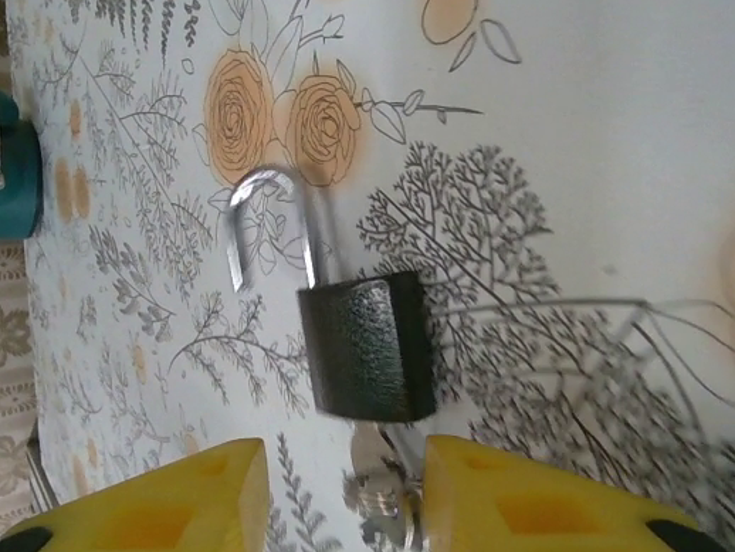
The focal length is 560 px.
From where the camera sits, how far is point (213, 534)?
0.208ft

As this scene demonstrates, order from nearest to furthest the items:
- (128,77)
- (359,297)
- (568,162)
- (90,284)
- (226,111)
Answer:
(568,162) → (359,297) → (226,111) → (128,77) → (90,284)

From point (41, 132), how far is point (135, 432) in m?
0.210

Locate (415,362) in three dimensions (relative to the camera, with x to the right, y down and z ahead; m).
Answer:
(0.009, 0.016, 0.107)

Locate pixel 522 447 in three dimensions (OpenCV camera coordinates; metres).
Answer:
(0.027, 0.030, 0.099)

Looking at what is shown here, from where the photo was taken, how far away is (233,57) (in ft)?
0.507

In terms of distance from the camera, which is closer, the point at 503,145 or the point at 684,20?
the point at 684,20

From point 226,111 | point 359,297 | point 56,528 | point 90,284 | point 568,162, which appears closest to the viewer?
point 56,528

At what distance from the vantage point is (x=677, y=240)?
7.6 centimetres

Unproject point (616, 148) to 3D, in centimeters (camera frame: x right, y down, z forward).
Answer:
(3.6, -1.8, 8.0)

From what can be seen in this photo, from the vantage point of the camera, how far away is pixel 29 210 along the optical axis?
0.357 m

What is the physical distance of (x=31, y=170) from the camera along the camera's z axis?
0.345 metres

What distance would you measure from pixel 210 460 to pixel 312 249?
61 mm

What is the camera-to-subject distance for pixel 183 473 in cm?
7.7

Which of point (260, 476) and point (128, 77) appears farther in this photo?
point (128, 77)

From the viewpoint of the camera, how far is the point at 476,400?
106 mm

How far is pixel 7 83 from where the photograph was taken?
18.42 inches

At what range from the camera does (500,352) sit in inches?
3.94

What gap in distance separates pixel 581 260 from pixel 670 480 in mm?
33

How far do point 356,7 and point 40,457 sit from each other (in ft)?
1.898

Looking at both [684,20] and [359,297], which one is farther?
[359,297]

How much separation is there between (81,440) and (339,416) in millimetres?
312
